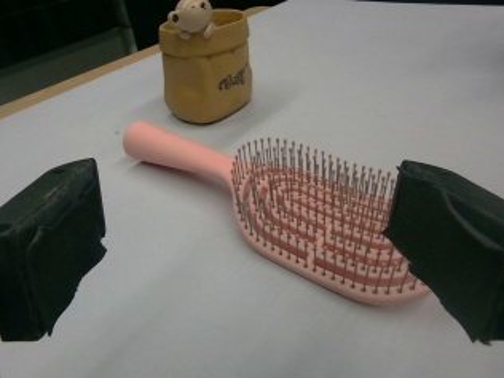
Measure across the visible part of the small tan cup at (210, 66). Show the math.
Real size ~ 7.6 cm
Opposite edges: (163, 70), (249, 64)
Apparent size = sqrt((249 - 163)**2 + (70 - 64)**2) = 86 px
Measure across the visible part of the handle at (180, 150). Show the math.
Real size ~ 2.2 cm
Opposite edges: (175, 168), (184, 139)
Apparent size = sqrt((184 - 175)**2 + (168 - 139)**2) = 30 px
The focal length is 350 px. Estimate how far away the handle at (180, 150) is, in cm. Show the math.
Depth = focal length * real size / apparent size = 350 * 2.2 / 30 = 25.7 cm
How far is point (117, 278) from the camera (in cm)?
18.9
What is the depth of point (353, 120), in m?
0.295
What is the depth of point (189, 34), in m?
0.263
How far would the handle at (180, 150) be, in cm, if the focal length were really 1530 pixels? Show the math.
Depth = focal length * real size / apparent size = 1530 * 2.2 / 30 = 112.2 cm
